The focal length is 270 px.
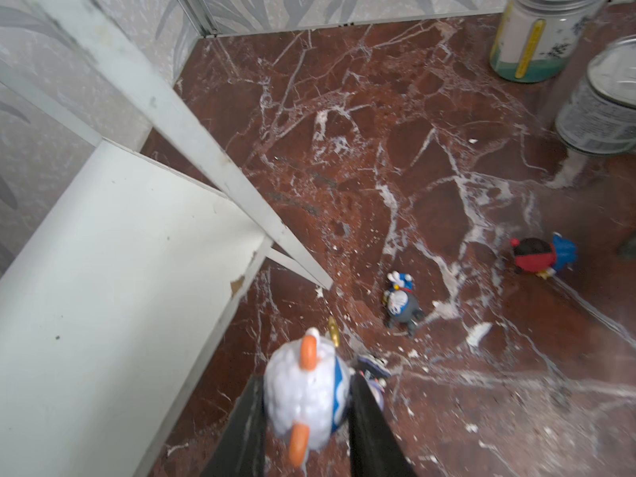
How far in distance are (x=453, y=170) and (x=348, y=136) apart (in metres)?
0.138

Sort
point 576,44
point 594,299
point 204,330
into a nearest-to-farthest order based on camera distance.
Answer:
point 204,330, point 594,299, point 576,44

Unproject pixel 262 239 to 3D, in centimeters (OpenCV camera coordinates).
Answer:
(-3.3, 0.1, 15.6)

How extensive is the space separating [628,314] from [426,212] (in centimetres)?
17.9

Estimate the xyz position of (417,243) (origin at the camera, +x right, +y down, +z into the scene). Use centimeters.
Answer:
(10.8, 0.5, 29.7)

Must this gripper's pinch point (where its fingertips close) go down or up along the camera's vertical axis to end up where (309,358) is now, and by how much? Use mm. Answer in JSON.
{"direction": "up", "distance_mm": 17}

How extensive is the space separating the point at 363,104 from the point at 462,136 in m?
0.136

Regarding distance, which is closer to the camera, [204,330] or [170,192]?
[204,330]

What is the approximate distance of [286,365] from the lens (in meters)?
0.082

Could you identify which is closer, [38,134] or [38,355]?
[38,355]

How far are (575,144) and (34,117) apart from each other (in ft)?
2.250

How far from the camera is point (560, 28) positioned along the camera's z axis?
0.888ft

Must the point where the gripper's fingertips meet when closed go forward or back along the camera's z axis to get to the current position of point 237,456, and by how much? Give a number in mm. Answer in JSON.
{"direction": "back", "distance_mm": 32}

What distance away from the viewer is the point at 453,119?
13.16 inches

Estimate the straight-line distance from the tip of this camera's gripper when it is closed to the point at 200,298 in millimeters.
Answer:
90

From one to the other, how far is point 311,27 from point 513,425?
0.579 meters

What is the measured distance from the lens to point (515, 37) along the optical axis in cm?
29.6

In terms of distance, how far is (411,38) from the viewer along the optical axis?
0.395m

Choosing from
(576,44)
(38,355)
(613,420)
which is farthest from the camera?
(576,44)

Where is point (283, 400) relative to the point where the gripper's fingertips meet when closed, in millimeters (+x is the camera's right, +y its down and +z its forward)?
(-6, -7, -17)

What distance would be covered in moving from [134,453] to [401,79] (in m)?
0.445

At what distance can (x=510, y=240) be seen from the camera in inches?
10.80

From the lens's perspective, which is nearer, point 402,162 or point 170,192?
point 170,192

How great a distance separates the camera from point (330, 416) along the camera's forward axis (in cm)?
7.8

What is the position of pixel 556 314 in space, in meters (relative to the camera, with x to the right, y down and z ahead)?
(0.212, 0.063, 0.246)

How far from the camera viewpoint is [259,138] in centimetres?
40.9

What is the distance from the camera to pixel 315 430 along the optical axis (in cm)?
7.6
